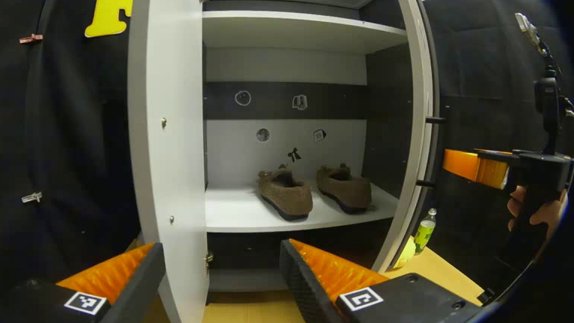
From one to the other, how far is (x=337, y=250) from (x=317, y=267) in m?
0.604

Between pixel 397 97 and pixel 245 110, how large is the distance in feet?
1.386

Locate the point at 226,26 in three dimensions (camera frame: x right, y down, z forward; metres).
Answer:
(-0.107, -0.307, 0.402)

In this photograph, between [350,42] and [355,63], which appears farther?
[355,63]

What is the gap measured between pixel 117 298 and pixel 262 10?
29.37 inches

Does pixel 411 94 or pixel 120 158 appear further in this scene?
pixel 120 158

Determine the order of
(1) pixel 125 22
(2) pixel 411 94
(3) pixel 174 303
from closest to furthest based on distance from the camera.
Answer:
1. (3) pixel 174 303
2. (2) pixel 411 94
3. (1) pixel 125 22

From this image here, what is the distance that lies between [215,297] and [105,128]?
75.3 cm

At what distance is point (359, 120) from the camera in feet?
2.439

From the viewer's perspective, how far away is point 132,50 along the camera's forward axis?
0.117m

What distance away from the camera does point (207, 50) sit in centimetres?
57.8

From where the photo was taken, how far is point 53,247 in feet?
1.911

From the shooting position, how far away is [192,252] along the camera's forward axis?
28.9cm

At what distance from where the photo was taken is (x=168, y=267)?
0.584 feet

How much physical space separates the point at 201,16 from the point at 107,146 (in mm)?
680

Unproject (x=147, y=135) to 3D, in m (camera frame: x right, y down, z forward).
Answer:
(-0.089, -0.018, 0.136)

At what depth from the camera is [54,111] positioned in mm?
550

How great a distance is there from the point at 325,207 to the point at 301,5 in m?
0.638

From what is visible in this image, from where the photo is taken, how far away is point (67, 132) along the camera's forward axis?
0.599 metres

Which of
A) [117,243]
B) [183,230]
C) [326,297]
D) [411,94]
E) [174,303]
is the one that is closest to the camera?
[326,297]

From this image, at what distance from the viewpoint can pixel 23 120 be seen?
0.445 meters

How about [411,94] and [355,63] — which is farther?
[355,63]

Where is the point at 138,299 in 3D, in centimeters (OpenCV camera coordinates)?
(-6.1, 7.8, 8.0)
